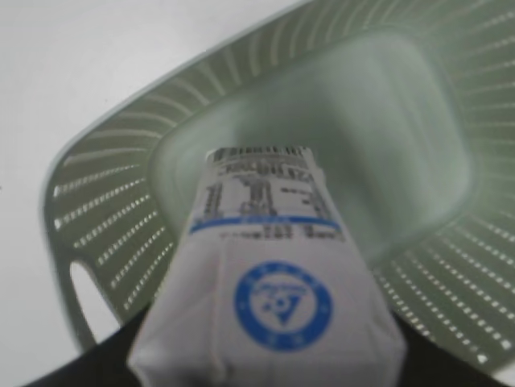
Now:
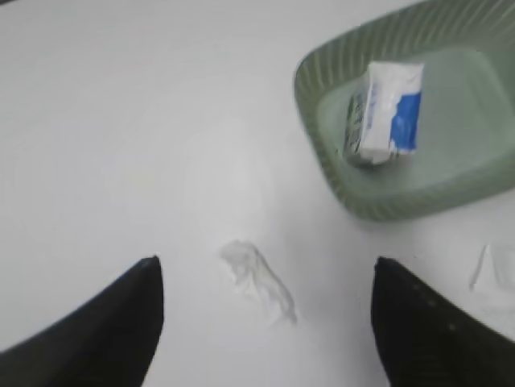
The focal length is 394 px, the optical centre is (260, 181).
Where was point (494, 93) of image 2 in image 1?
[419, 128]
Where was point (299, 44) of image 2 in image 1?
[99, 71]
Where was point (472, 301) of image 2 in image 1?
out of view
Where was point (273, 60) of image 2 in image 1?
[56, 103]
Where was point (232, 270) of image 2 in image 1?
out of view
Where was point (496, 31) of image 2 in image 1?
[422, 31]
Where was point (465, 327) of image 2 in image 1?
on the gripper
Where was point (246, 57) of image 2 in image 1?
[6, 103]
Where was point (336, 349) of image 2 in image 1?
out of view
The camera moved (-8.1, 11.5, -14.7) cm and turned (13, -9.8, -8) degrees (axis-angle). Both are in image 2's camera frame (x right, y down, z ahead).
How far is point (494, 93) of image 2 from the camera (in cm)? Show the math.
Match in image 1: (419, 128)
Lens distortion: small
Corrected for the turn = (419, 128) rotated by (-13, 9.8, 8) degrees = (505, 247)
Parallax in y = 247 - 93 = 154 px
Pixels from centre = 247 - 181 = 66 px
Depth = (focal length · move down - pixels from centre · move ahead) / parallax = (394 · 11.5 - 66 · (-14.7)) / 154 = (4531 - (-970.2)) / 154 = 5501.2 / 154 = 35.7 cm
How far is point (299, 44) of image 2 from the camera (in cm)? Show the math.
Match in image 1: (99, 71)
Lens distortion: small
Corrected for the turn = (99, 71) rotated by (-13, 9.8, 8) degrees = (187, 151)
Parallax in x = 187 - 299 = -112 px
Pixels from centre = 187 - 260 = -73 px
Depth = (focal length · move right - pixels from centre · move ahead) / parallax = (394 · (-8.1) - (-73) · (-14.7)) / (-112) = (-3191.4 - 1073.1) / (-112) = -4264.5 / (-112) = 38.1 cm
